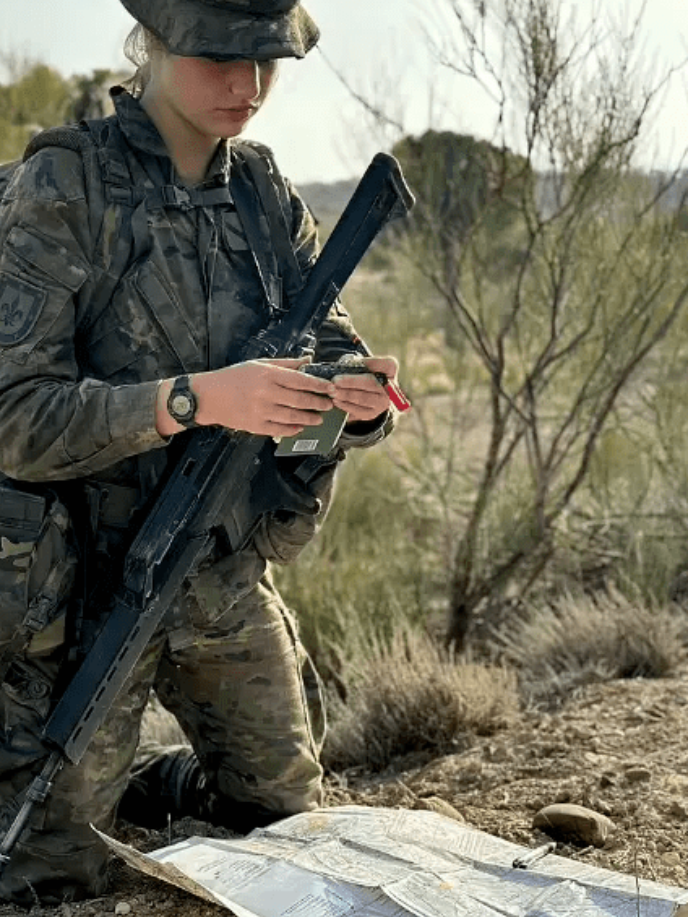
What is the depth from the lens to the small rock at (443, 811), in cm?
374.4
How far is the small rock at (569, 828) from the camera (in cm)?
353.9
